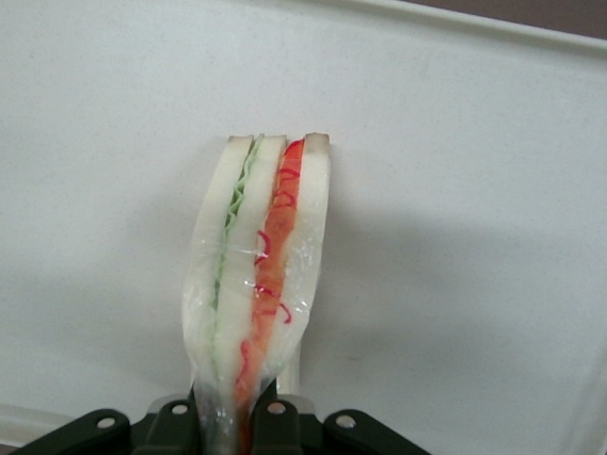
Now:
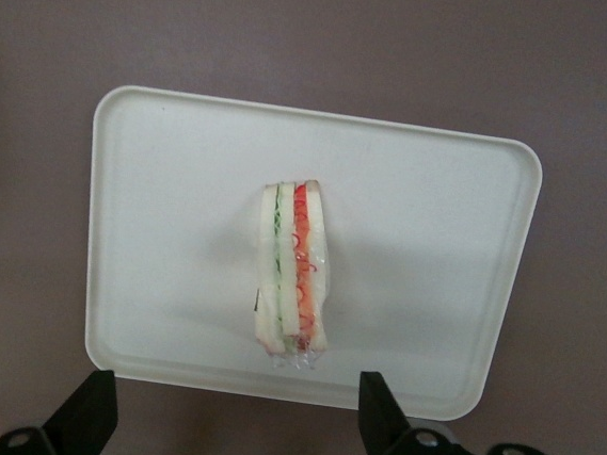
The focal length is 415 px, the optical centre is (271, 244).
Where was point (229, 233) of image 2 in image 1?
[168, 216]
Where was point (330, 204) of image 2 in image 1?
[346, 172]
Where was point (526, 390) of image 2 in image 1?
out of view
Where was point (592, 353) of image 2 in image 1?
out of view
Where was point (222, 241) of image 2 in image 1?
[155, 229]
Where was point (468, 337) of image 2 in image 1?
[566, 411]
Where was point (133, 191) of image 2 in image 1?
[1, 133]
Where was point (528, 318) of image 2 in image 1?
out of view
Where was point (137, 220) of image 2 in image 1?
[10, 184]
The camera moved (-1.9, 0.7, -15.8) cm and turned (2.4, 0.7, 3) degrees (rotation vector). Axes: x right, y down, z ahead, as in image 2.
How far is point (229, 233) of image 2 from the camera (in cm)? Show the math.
Match in image 1: (168, 216)
Lens distortion: small
Corrected for the turn = (168, 216) rotated by (-2.4, -0.7, -3) degrees = (162, 239)
Shift in x = 162 - 229 = -67 px
Pixels from centre = 162 - 271 = -109 px
Depth = (focal length · move right - pixels from centre · move ahead) / shift = (415 · (-1.9) - (-109) · (-15.8)) / (-67) = (-788.5 - 1722.2) / (-67) = -2510.7 / (-67) = 37.5 cm
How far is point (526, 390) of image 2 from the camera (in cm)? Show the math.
Match in image 1: out of view, so can't triangulate
Depth by eye ≈ 39.6 cm
